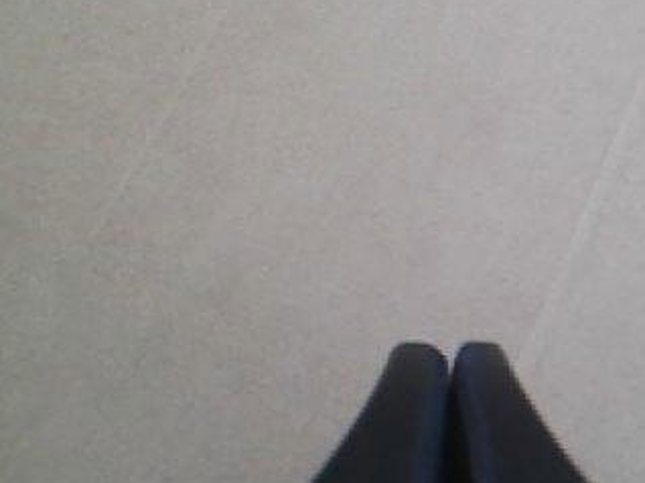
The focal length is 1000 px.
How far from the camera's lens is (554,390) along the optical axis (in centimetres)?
25.8

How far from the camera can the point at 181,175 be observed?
0.28 metres

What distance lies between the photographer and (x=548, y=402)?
257mm

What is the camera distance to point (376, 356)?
10.50 inches

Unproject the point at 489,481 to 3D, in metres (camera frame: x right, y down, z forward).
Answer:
(0.015, 0.021, 0.088)

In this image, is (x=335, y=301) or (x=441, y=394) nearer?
(x=441, y=394)

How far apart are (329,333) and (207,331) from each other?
0.107ft

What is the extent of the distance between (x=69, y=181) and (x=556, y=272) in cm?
13.7

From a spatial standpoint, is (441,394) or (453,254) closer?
(441,394)

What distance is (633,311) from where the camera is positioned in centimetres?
25.8

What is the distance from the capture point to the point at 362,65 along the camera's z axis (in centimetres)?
28.2

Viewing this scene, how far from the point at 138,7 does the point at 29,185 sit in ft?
0.20

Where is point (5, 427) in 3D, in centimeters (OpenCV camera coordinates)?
(-8.2, 4.8, 28.0)

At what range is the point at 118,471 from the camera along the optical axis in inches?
10.74

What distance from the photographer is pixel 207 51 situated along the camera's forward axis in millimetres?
291

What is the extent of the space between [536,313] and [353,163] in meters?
0.06

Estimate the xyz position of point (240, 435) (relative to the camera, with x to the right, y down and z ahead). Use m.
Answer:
(-0.021, 0.050, 0.269)

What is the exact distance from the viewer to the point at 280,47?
28.7cm

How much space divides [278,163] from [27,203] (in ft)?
0.23

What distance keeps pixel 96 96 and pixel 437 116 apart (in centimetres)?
9.8
